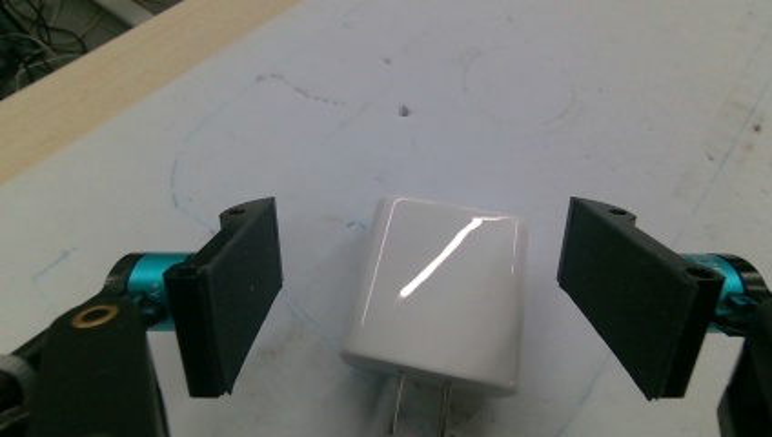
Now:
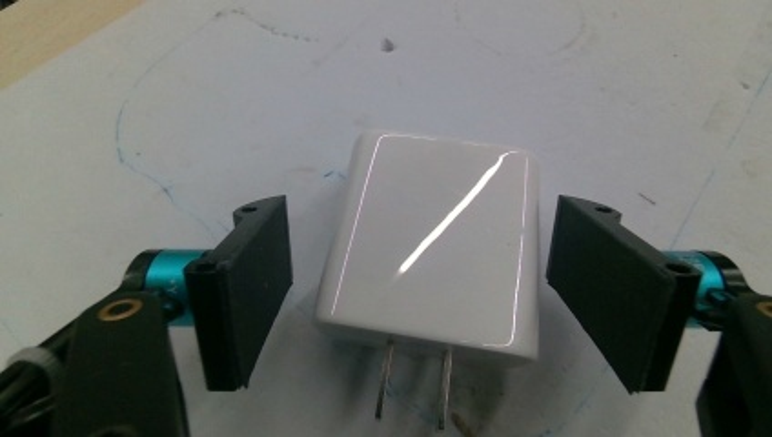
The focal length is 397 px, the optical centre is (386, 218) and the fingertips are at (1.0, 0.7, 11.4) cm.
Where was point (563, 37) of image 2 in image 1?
[556, 108]
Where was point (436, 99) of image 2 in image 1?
[444, 160]
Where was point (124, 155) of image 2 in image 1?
[178, 200]
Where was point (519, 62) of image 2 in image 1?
[517, 130]
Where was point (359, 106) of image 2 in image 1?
[378, 164]
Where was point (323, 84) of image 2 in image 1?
[348, 144]
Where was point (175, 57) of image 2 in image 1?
[222, 115]
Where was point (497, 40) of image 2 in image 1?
[499, 110]
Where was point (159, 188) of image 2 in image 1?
[207, 231]
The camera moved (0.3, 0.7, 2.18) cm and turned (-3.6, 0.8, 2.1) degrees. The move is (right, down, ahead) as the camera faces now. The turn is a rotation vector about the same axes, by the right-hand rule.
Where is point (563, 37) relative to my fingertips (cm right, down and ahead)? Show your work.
Match in image 1: (556, 108)
Lens distortion: small
With the camera's turn undone = (556, 108) rotated by (3.6, -0.8, -2.1) degrees = (548, 75)
Parallax in y = 75 - 37 = 38 px
Pixels from centre = 75 - 218 = -143 px
Depth = (focal length × move down - pixels from centre × move ahead) / parallax = (397 × 0.7 - (-143) × 2.18) / 38 = (277.9 - (-311.74)) / 38 = 589.64 / 38 = 15.5 cm
Right of the camera ≈ 7.0 cm
Down from the camera ≈ -7.2 cm
Offset = (right, down, depth) - fingertips = (7.0, -7.2, 15.5) - (1.0, 0.7, 11.4) = (6.0, -7.9, 4.1) cm
Between the fingers? no
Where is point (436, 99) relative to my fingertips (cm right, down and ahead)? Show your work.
Match in image 1: (444, 160)
Lens distortion: small
With the camera's turn undone = (444, 160) rotated by (3.6, -0.8, -2.1) degrees = (436, 132)
Parallax in y = 132 - 99 = 33 px
Pixels from centre = 132 - 218 = -86 px
Depth = (focal length × move down - pixels from centre × move ahead) / parallax = (397 × 0.7 - (-86) × 2.18) / 33 = (277.9 - (-187.48)) / 33 = 465.38 / 33 = 14.1 cm
Right of the camera = (x - centre x) × depth / focal length = (436 - 386) × 14.1 / 397 = 1.8 cm
Down from the camera = (y - centre y) × depth / focal length = (99 - 218) × 14.1 / 397 = -4.2 cm
Offset = (right, down, depth) - fingertips = (1.8, -4.2, 14.1) - (1.0, 0.7, 11.4) = (0.8, -4.9, 2.7) cm
Between the fingers? no
